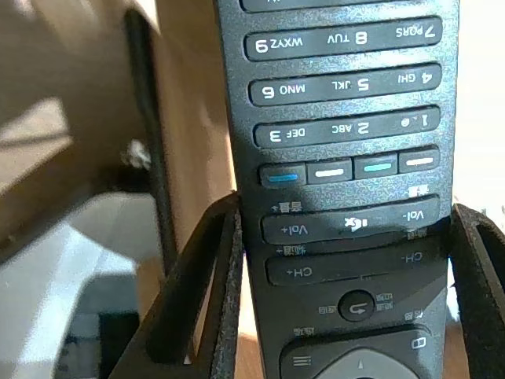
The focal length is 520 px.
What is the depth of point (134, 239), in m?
0.532
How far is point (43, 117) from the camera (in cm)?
67.1
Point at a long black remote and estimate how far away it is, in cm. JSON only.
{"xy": [336, 11], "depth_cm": 8.8}
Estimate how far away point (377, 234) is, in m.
0.104
